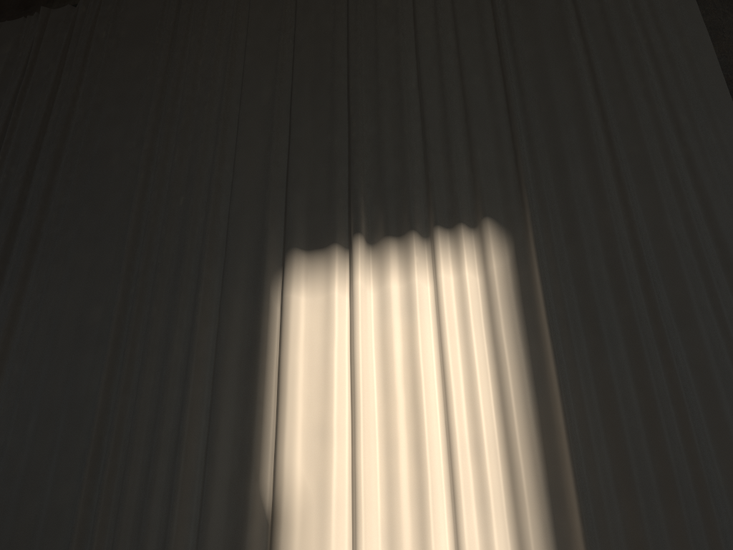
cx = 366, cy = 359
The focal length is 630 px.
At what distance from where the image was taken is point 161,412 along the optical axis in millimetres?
4850

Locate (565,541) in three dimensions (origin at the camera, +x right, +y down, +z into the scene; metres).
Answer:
(1.20, 1.10, 3.81)

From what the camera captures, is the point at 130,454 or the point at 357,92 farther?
the point at 357,92

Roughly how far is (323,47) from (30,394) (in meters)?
4.24

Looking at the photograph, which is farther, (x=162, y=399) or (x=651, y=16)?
(x=651, y=16)

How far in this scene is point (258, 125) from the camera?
19.6ft

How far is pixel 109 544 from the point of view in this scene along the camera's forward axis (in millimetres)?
4555

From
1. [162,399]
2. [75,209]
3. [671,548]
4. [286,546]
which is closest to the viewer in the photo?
[671,548]

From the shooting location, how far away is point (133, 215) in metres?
5.79

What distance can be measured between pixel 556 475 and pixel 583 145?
266 cm

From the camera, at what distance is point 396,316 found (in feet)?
15.5

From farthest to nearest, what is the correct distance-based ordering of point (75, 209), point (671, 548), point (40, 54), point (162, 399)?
point (40, 54) > point (75, 209) > point (162, 399) > point (671, 548)

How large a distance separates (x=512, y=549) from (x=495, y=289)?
1.82 meters

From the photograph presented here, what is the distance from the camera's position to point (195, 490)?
461 cm

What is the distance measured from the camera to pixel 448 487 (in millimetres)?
4155

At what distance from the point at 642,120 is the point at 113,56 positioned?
221 inches

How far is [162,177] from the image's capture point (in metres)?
5.99

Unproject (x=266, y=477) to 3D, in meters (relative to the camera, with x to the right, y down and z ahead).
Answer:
(-0.71, 0.84, 4.50)

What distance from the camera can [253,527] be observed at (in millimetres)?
4300

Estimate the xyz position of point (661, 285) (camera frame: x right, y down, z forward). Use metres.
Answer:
(2.03, -0.52, 4.34)

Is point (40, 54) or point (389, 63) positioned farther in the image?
point (40, 54)

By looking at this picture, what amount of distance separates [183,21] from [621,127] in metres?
4.86

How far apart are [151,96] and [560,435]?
540 centimetres
